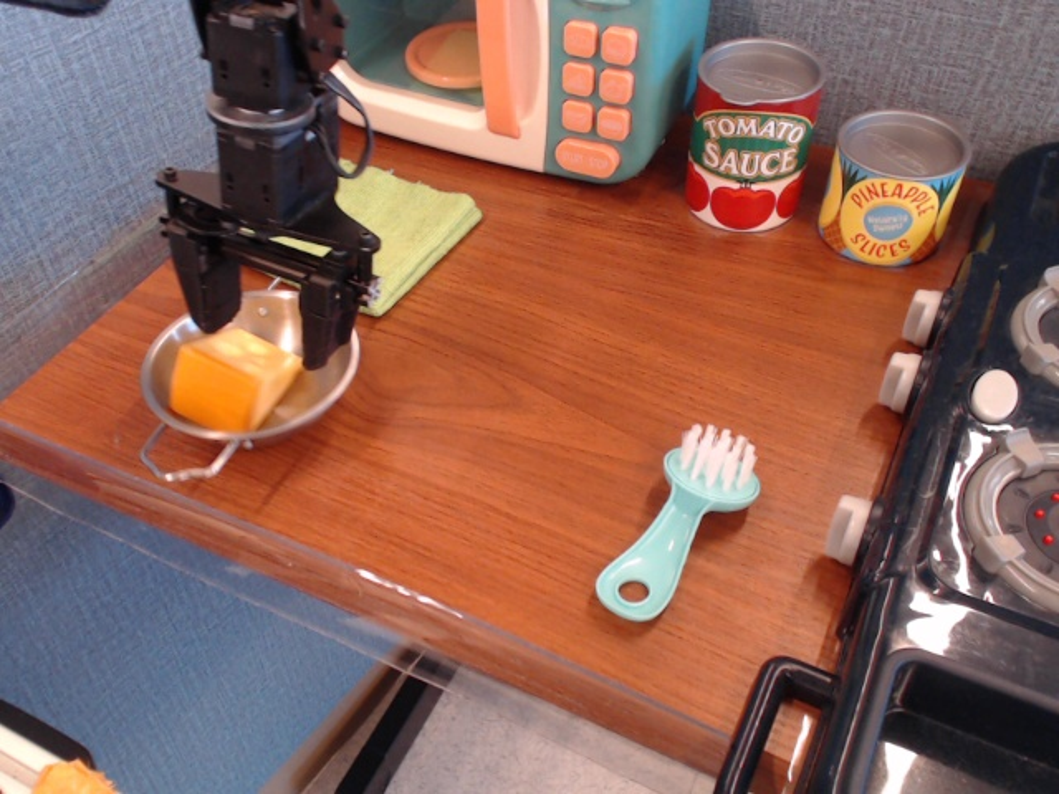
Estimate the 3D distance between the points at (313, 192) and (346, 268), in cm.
3.6
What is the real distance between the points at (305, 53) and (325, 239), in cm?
7.0
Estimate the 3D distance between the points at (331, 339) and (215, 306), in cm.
6.4
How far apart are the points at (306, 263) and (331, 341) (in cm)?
3.4
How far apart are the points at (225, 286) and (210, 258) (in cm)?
2.1
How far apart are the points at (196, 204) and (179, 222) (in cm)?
1.2
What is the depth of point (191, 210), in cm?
42.0
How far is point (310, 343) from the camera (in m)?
0.42
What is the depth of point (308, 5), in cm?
34.9
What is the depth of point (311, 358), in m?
0.43
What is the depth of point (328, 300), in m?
0.40
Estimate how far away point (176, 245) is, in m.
0.42
